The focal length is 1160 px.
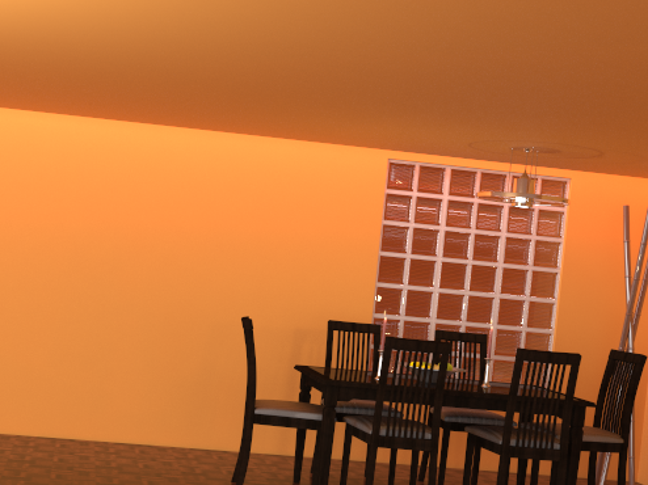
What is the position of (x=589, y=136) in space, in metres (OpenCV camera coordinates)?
(1.11, -0.44, 5.02)

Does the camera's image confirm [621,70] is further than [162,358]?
No

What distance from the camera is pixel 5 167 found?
6.19 m

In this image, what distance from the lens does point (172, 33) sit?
351cm

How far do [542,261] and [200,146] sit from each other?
2076 mm

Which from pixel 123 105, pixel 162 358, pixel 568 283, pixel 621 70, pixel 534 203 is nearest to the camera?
pixel 621 70

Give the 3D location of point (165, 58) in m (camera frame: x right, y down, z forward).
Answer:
(-0.54, -0.62, 3.95)

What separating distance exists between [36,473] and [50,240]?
1.51 metres

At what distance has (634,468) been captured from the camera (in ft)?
21.4

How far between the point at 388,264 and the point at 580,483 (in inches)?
64.5

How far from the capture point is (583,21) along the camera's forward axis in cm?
295

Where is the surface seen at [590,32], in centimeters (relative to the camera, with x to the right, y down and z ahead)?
(67, -53, 306)

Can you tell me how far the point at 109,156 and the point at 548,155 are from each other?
7.59 ft

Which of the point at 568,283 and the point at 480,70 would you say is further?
the point at 568,283

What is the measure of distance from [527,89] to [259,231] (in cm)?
273

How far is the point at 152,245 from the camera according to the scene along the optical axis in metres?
6.34

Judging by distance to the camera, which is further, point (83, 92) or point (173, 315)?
point (173, 315)

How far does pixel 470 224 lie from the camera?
6.73 m

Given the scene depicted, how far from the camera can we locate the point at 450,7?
2.90m

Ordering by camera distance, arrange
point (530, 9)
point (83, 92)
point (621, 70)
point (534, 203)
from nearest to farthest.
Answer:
1. point (530, 9)
2. point (621, 70)
3. point (83, 92)
4. point (534, 203)

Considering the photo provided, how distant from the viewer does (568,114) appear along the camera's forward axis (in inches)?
175

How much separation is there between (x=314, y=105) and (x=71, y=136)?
6.54 feet

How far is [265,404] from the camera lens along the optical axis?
5.30m
